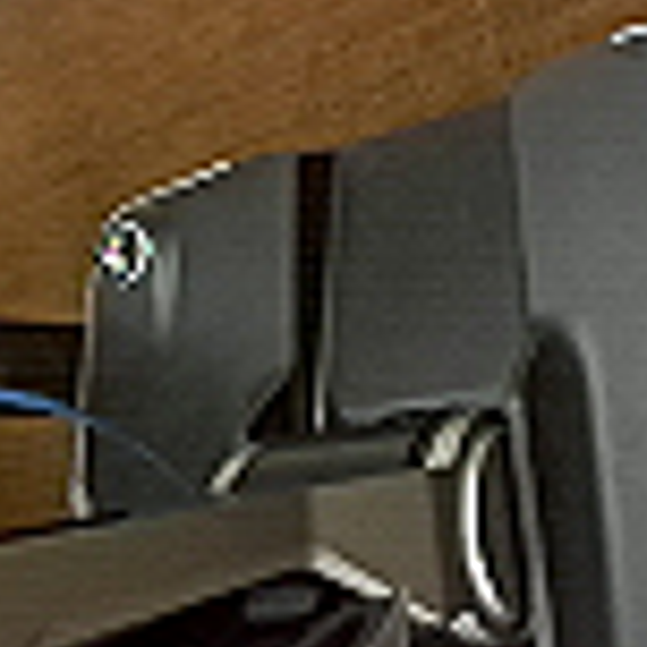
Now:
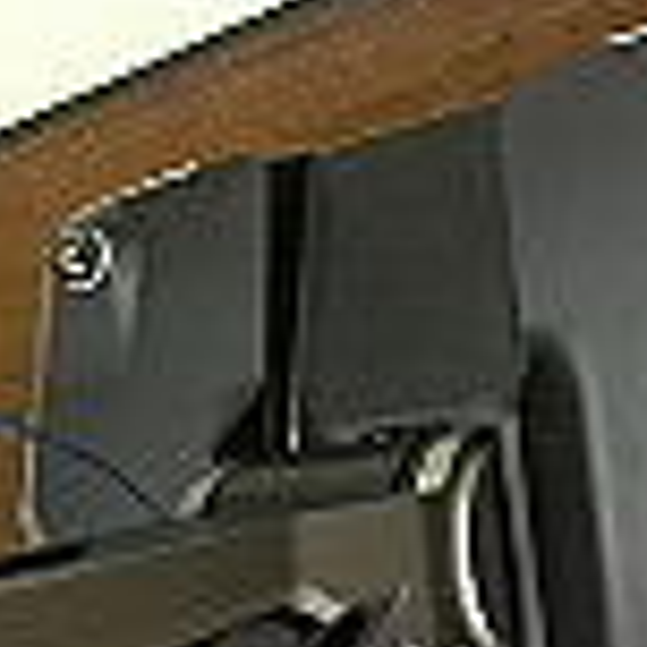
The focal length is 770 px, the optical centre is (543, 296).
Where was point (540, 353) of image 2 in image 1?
[547, 340]
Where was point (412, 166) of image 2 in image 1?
[430, 160]
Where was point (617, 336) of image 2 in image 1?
[620, 322]
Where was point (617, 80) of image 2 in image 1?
[621, 74]
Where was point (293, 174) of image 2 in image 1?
[319, 168]
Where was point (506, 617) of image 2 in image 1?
[513, 585]
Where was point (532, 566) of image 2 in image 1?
[538, 538]
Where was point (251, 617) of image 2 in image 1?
[271, 575]
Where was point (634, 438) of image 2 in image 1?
[635, 419]
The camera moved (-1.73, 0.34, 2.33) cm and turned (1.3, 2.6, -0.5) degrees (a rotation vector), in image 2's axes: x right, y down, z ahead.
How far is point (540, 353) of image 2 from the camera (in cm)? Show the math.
Match in image 1: (547, 340)
Lens distortion: small
Corrected for the turn = (547, 340) rotated by (-1.3, -2.6, 0.5) degrees = (512, 357)
Disparity in x = 512 - 540 = -28 px
Pixels from centre = 512 - 543 = -31 px
Depth = (focal length · move right - pixels from centre · move ahead) / disparity = (770 · (-1.73) - (-31) · 2.33) / (-28) = (-1332.1 - (-72.23)) / (-28) = -1259.87 / (-28) = 45.0 cm
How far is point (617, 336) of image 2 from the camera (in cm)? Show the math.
Match in image 1: (620, 322)
Lens distortion: small
Corrected for the turn = (620, 322) rotated by (-1.3, -2.6, 0.5) degrees = (585, 340)
Disparity in x = 585 - 617 = -32 px
Pixels from centre = 585 - 543 = 42 px
Depth = (focal length · move right - pixels from centre · move ahead) / disparity = (770 · (-1.73) - 42 · 2.33) / (-32) = (-1332.1 - 97.86) / (-32) = -1429.96 / (-32) = 44.7 cm
